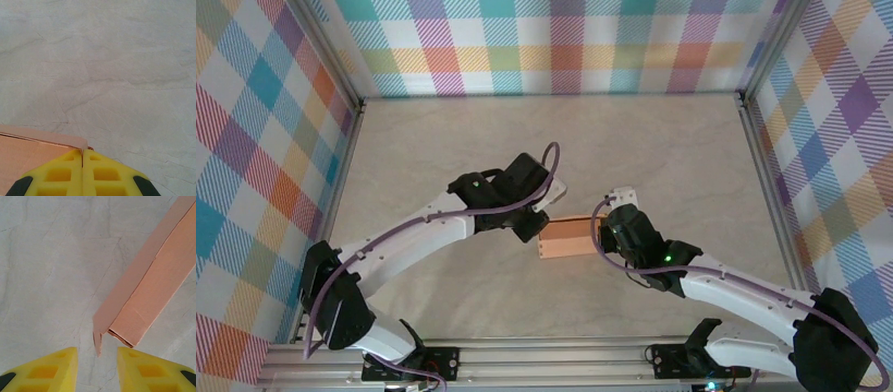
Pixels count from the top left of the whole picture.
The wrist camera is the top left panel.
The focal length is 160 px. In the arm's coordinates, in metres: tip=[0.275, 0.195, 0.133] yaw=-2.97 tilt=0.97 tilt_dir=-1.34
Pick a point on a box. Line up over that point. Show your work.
Box: at (0, 159)
Spot straight below the gripper: (89, 174)
Error right in the picture ≈ -0.056 m
Error up in the picture ≈ 0.002 m
Picture right, in the arm's axes = (cos(yaw), sin(yaw)) = (cos(-2.97), sin(-2.97)) = (-0.985, -0.171)
Picture up, in the arm's axes = (-sin(yaw), cos(yaw)) = (0.171, -0.985)
Move = error right · picture right + error up · picture up = -0.056 · (-0.985, -0.171) + 0.002 · (0.171, -0.985) = (0.056, 0.008) m
Goal = tip + move = (0.275, 0.195) + (0.056, 0.008) = (0.331, 0.203) m
Distance to move = √(0.056² + 0.008²) = 0.057 m
Lined up before the move (within 0.02 m)? 0.057 ≥ 0.02, so no
